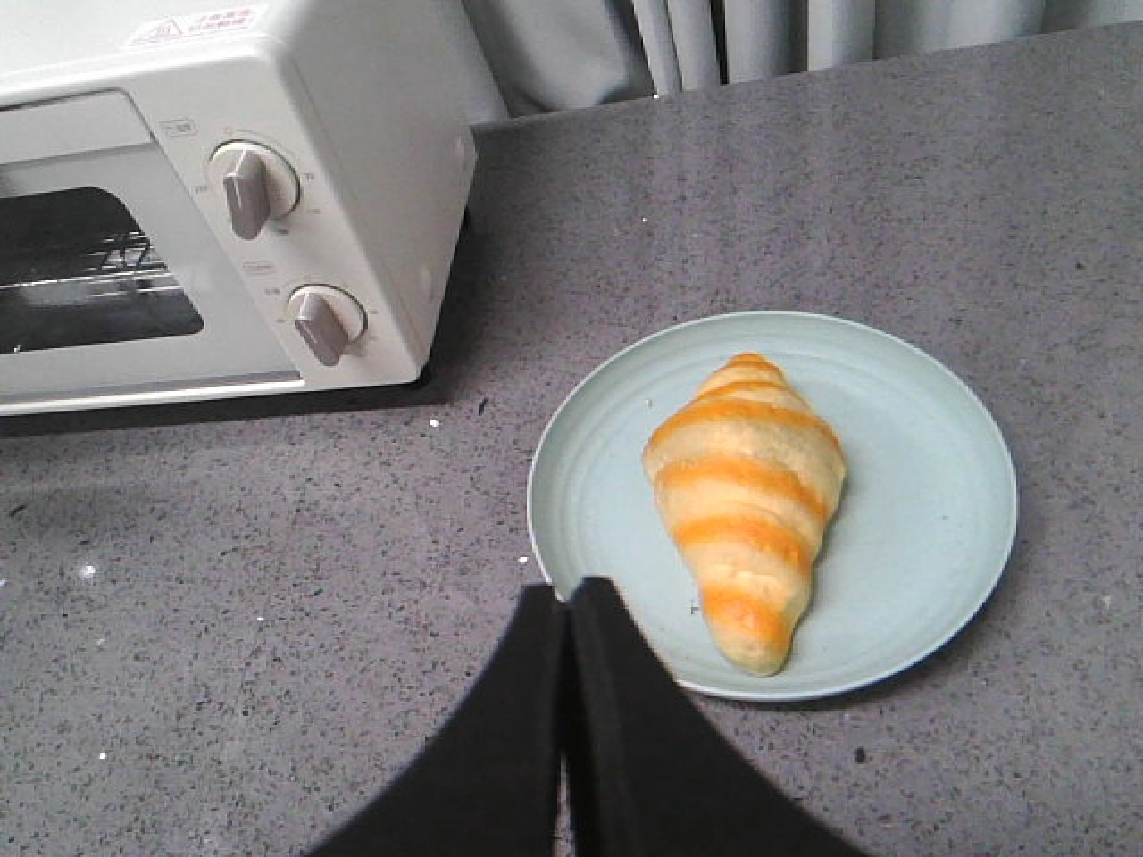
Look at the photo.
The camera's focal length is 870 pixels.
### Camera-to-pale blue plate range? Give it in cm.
36.1 centimeters

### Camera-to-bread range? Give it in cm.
34.3 centimeters

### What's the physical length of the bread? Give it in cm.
11.2 centimeters

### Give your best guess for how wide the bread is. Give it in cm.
7.6 centimeters

